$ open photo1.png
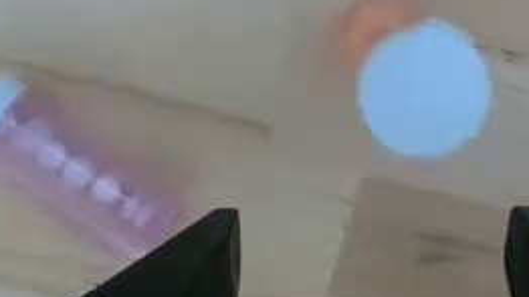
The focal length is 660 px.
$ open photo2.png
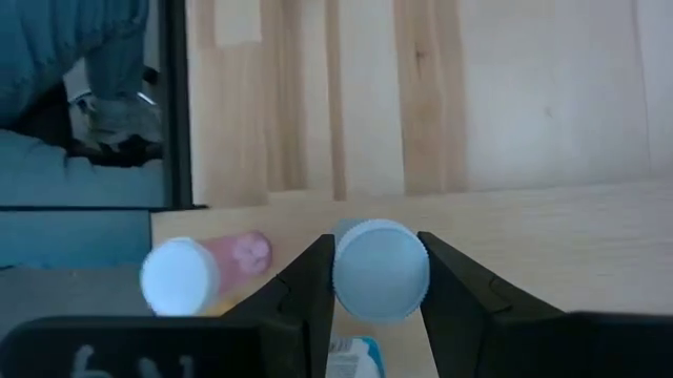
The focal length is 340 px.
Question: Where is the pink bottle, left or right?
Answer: Left

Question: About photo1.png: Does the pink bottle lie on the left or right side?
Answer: Left

